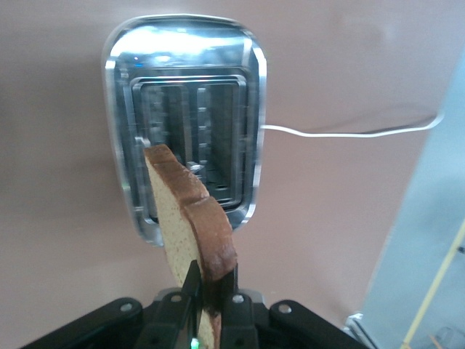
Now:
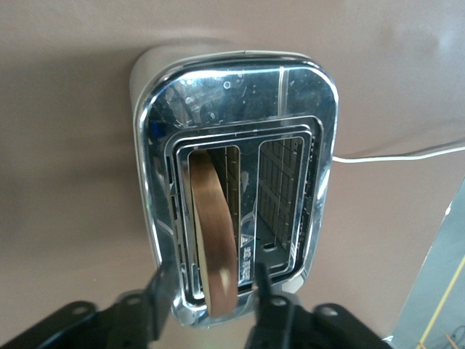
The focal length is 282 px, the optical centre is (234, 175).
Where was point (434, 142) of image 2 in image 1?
[387, 123]
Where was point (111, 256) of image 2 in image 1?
[93, 206]
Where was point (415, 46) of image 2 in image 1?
[362, 35]
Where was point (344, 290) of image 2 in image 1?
[309, 260]
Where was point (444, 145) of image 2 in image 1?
[396, 127]
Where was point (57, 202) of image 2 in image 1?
[47, 152]
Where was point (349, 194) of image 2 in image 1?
[309, 167]
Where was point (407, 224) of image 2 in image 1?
[366, 200]
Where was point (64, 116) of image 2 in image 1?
[55, 76]
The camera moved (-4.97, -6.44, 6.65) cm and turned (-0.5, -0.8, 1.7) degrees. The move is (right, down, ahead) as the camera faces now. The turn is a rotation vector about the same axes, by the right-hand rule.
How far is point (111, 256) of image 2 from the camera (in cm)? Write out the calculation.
Match in image 1: (93, 206)
Lens distortion: small
With the camera's turn undone = (93, 206) rotated by (0.5, 0.8, -1.7) degrees = (99, 207)
Disparity in y = 207 − 256 = -49 px
Pixels from centre = 207 − 175 = 32 px
Depth = (focal length × move down − pixels from centre × move ahead) / disparity = (282 × (-6.44) − 32 × 6.65) / (-49) = (-1816.08 − 212.8) / (-49) = -2028.88 / (-49) = 41.4 cm
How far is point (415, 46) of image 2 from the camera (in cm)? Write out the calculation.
Match in image 1: (362, 35)
Lens distortion: small
With the camera's turn undone = (362, 35) rotated by (0.5, 0.8, -1.7) degrees = (363, 27)
Disparity in x = 363 − 415 = -52 px
Pixels from centre = 363 − 234 = 129 px
Depth = (focal length × move right − pixels from centre × move ahead) / disparity = (282 × (-4.97) − 129 × 6.65) / (-52) = (-1401.54 − 857.85) / (-52) = -2259.39 / (-52) = 43.4 cm
